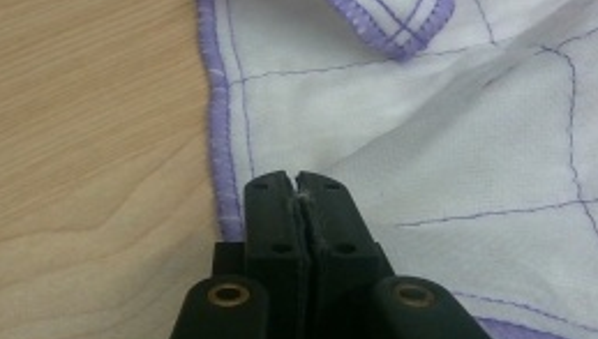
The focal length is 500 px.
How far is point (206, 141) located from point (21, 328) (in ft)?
0.245

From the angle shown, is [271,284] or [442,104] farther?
[442,104]

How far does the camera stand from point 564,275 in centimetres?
10.3

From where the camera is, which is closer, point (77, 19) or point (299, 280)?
point (299, 280)

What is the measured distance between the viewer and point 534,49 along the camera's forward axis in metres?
0.158

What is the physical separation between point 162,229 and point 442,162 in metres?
0.077

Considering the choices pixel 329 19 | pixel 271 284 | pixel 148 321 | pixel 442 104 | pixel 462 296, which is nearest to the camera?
pixel 271 284

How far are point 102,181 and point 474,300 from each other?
10.7cm

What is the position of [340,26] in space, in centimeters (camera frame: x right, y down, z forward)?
(1.3, -4.8, 17.4)

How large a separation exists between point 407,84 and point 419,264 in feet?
0.252

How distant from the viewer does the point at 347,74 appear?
167mm

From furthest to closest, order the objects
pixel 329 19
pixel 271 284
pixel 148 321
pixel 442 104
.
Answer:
pixel 329 19, pixel 442 104, pixel 148 321, pixel 271 284

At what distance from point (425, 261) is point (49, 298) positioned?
0.098 m

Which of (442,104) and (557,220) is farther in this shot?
(442,104)

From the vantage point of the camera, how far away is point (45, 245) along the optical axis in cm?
13.6

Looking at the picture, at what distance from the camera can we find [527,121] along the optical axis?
0.423 ft

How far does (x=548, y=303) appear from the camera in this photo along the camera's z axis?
3.96 inches

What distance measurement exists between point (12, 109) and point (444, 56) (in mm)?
144

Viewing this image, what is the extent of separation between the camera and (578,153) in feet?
0.393

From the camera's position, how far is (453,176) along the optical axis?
0.397 ft

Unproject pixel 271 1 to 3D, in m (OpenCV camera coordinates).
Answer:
(-0.010, -0.059, 0.179)

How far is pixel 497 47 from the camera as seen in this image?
176 millimetres

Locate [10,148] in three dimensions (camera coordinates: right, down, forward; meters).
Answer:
(-0.092, -0.007, 0.151)
